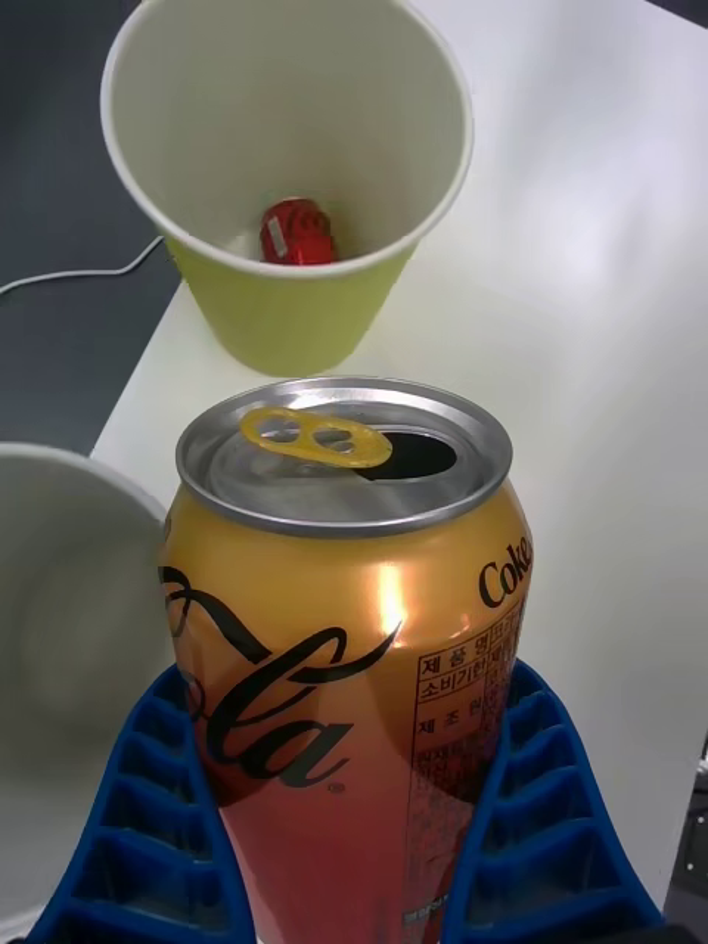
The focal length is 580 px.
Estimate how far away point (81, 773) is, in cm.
35.3
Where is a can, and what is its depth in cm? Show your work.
Pixel: (294, 230)
Endpoints: (261, 231), (329, 231)
Apparent size = 329 - 261 = 68 px
Real size: about 6.1 cm
Distance = focal length * real size / apparent size = 580 * 6.1 / 68 = 52.0 cm
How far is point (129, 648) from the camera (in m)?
0.452
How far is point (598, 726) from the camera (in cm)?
51.0
